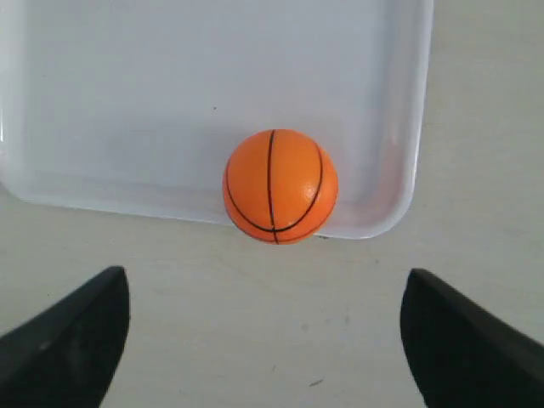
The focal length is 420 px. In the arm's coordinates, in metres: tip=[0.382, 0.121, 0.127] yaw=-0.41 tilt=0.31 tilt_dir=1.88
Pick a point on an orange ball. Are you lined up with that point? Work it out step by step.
Orange ball: at (280, 180)
Spot straight below the gripper: (302, 233)
Error right in the picture ≈ -0.010 m
Error up in the picture ≈ 0.026 m
Picture right, in the arm's axes = (cos(yaw), sin(yaw)) = (cos(-0.41), sin(-0.41)) = (0.917, -0.399)
Picture up, in the arm's axes = (-sin(yaw), cos(yaw)) = (0.399, 0.917)
Move = error right × picture right + error up × picture up = -0.010 × (0.917, -0.399) + 0.026 × (0.399, 0.917) = (0.001, 0.028) m
New position = tip + move = (0.382, 0.121) + (0.001, 0.028) = (0.383, 0.149) m
Distance to move = √(0.001² + 0.028²) = 0.028 m
Lined up (within 0.02 m)? 0.028 ≥ 0.02, so no
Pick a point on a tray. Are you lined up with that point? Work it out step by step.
Tray: at (131, 97)
Spot straight below the gripper: (302, 233)
Error right in the picture ≈ -0.118 m
Error up in the picture ≈ 0.068 m
Picture right, in the arm's axes = (cos(yaw), sin(yaw)) = (cos(-0.41), sin(-0.41)) = (0.917, -0.399)
Picture up, in the arm's axes = (-sin(yaw), cos(yaw)) = (0.399, 0.917)
Move = error right × picture right + error up × picture up = -0.118 × (0.917, -0.399) + 0.068 × (0.399, 0.917) = (-0.081, 0.109) m
New position = tip + move = (0.382, 0.121) + (-0.081, 0.109) = (0.301, 0.230) m
Distance to move = √((-0.081)² + 0.109²) = 0.136 m
Lined up (within 0.02 m)? 0.136 ≥ 0.02, so no
